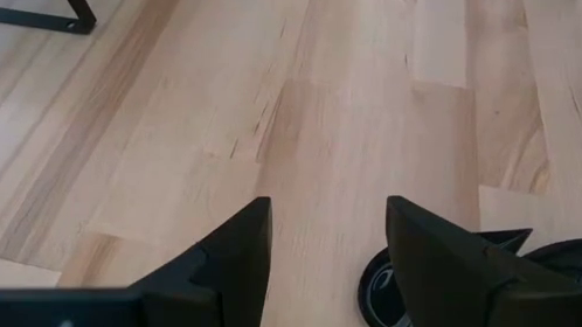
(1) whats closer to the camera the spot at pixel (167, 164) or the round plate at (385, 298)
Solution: the round plate at (385, 298)
